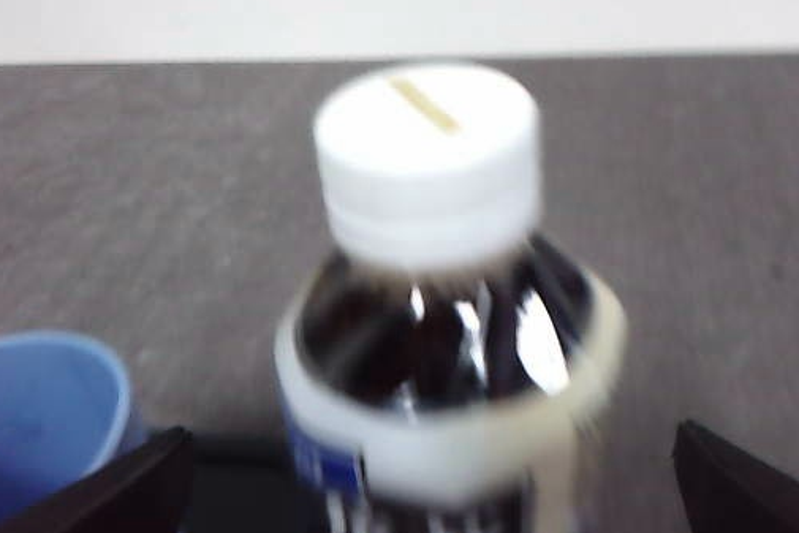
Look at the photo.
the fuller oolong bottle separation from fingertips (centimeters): 3
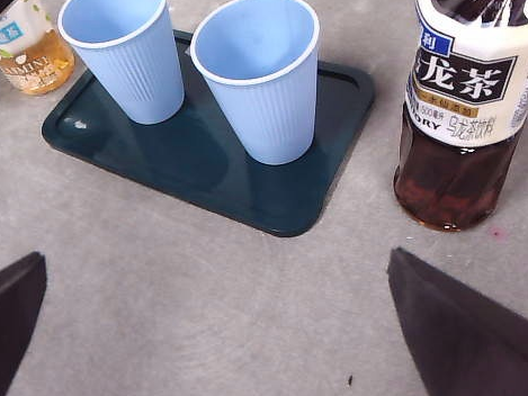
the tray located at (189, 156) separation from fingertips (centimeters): 30
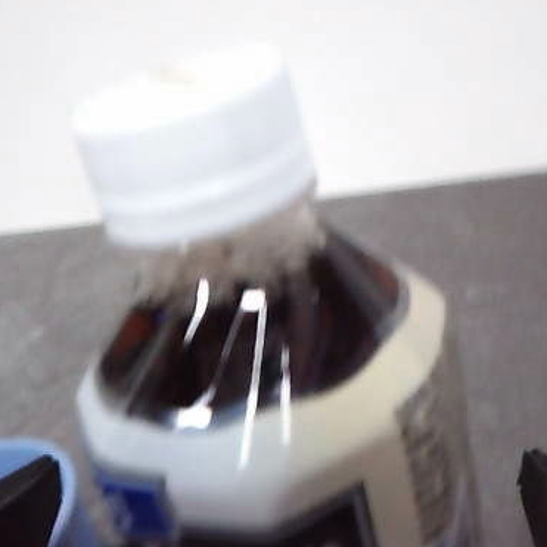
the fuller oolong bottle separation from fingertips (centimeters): 3
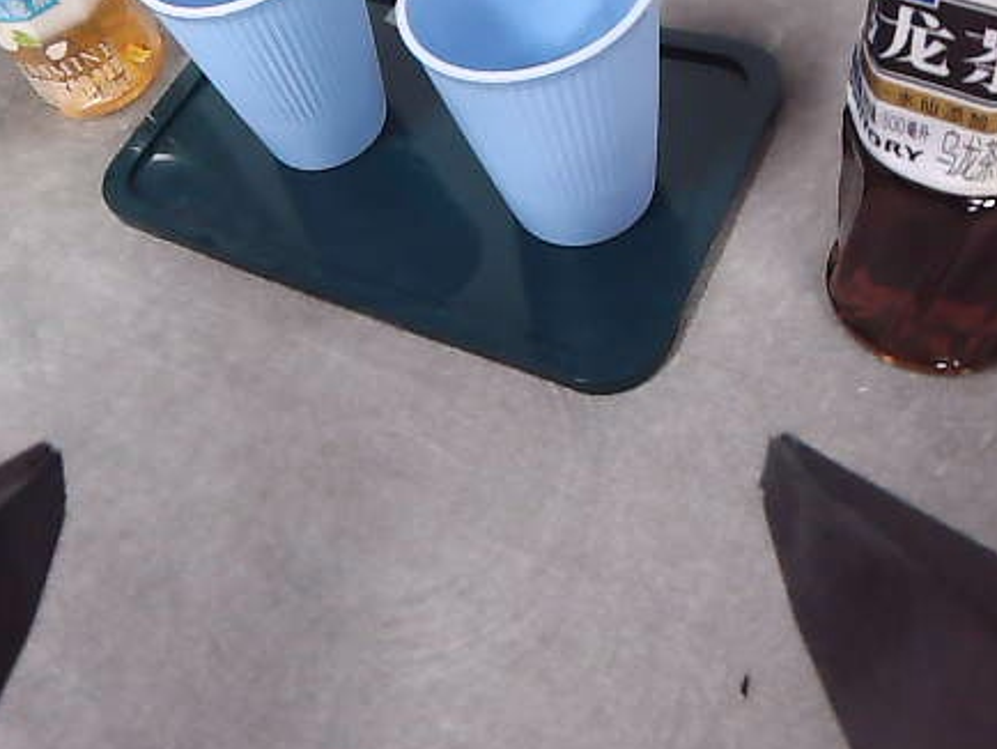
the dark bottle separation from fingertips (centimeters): 16
